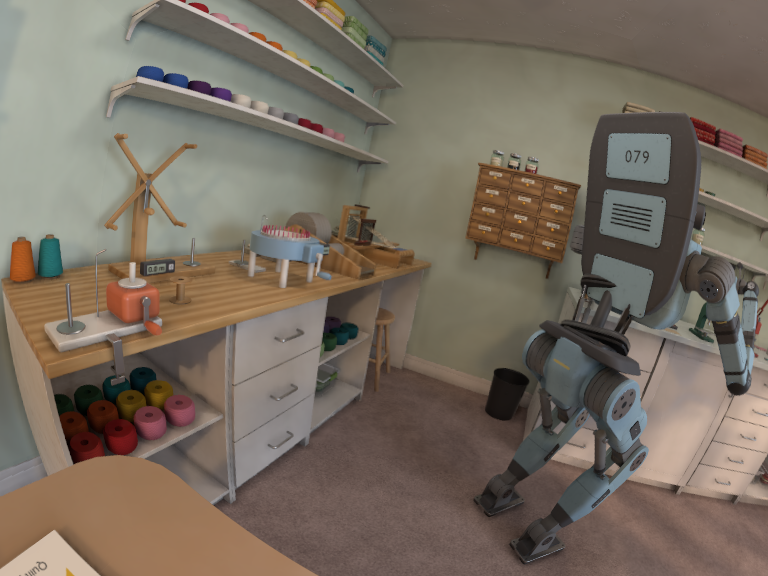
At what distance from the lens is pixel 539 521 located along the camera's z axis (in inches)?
43.61

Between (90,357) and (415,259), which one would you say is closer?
(90,357)

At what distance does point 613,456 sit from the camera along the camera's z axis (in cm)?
111.6

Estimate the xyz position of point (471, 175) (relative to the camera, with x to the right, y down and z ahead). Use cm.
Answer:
(57.1, -73.4, 227.3)

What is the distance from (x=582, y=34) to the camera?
156.8 cm

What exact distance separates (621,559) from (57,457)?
2.001 metres

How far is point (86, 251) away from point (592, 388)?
168.3cm

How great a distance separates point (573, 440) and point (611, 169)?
136.4 centimetres

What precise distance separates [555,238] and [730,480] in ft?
6.109

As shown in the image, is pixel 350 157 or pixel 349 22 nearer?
pixel 349 22

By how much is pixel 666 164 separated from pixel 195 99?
150.3cm

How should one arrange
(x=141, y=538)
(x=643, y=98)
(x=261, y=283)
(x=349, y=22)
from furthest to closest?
(x=643, y=98) → (x=349, y=22) → (x=261, y=283) → (x=141, y=538)

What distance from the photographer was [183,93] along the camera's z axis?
3.071ft

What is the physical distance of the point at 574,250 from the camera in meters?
1.290

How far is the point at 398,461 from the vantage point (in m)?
1.605

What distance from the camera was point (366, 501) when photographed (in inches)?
51.72

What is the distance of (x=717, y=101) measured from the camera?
4.793 ft

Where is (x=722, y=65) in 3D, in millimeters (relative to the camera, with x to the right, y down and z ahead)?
(1890, -1242, 1139)

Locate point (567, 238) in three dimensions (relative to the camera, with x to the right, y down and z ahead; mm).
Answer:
(1046, -282, 1901)

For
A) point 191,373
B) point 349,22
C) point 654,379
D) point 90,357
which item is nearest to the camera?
point 90,357

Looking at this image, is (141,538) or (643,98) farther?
(643,98)

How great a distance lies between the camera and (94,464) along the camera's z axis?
0.725 ft

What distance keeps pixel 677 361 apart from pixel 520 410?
114.0 cm
